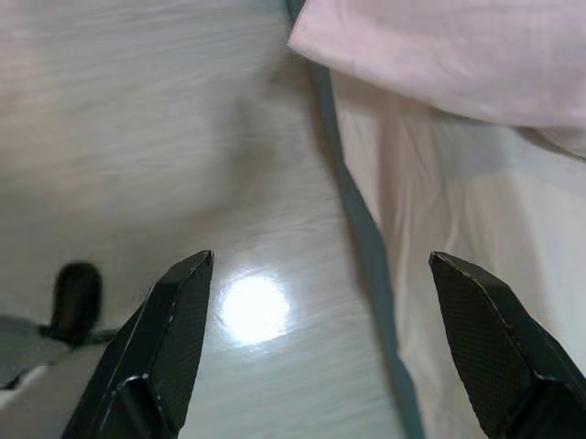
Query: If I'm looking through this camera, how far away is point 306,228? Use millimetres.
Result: 652 mm.
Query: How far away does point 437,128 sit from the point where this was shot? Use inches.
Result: 11 in.
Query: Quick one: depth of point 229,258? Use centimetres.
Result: 63 cm.
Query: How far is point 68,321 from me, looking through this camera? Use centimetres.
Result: 56 cm.
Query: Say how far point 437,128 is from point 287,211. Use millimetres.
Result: 394 mm.
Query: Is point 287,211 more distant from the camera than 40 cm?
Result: Yes.
